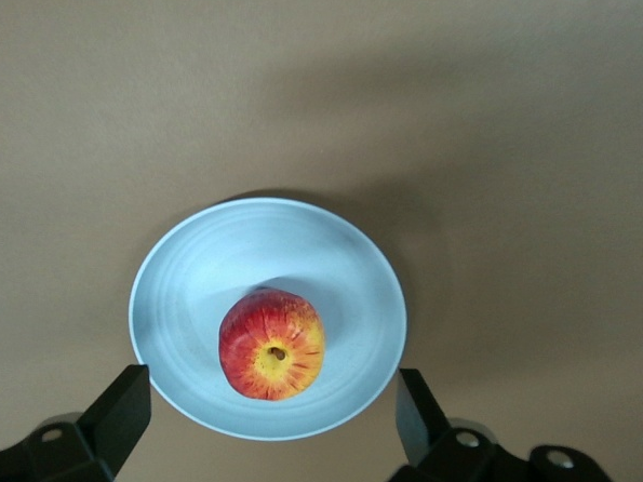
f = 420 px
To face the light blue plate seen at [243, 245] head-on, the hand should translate 3.1 centimeters to the left and 4.2 centimeters up.
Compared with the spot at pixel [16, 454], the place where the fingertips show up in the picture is higher.
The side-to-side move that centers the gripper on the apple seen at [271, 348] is 0.8 centimeters to the left.
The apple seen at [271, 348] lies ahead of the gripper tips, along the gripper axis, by 10.2 centimeters.
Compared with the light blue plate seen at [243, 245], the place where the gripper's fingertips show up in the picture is lower.
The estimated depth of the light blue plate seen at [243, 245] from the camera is 30.2 centimeters.
